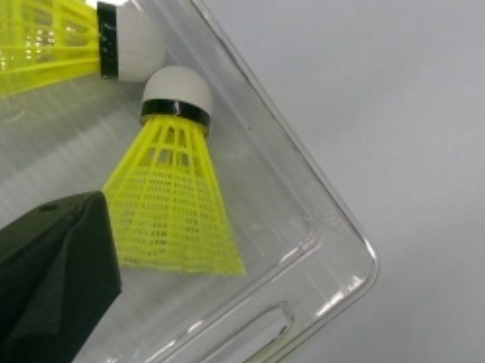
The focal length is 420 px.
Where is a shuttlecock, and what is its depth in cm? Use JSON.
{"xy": [167, 212], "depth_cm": 14.3}
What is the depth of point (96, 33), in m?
0.144
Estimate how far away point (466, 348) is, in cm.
23.1
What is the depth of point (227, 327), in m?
0.201
